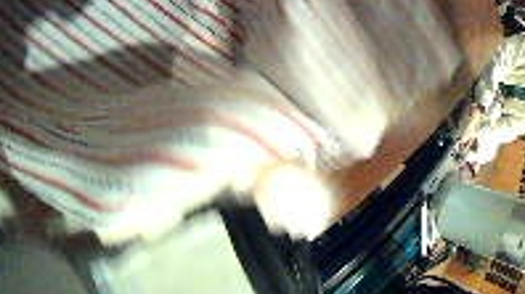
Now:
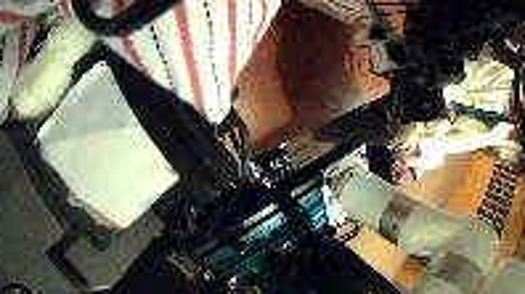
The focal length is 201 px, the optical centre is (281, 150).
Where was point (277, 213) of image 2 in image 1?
[366, 262]
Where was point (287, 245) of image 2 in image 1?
[375, 293]
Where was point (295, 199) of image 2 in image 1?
[390, 235]
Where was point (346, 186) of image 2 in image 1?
[445, 202]
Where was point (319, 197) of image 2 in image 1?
[415, 223]
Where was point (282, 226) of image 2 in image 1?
[372, 274]
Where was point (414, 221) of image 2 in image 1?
out of view
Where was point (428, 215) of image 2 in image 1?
out of view
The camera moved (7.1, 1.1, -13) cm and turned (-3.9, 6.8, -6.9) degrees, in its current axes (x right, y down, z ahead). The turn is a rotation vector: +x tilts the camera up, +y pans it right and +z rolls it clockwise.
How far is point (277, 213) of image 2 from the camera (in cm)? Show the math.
Match in image 1: (366, 262)
Lens distortion: too large to triangulate
Depth by eye ≈ 36.0 cm
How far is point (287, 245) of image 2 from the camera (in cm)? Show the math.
Match in image 1: (375, 293)
Lens distortion: too large to triangulate
Depth by eye ≈ 39.8 cm
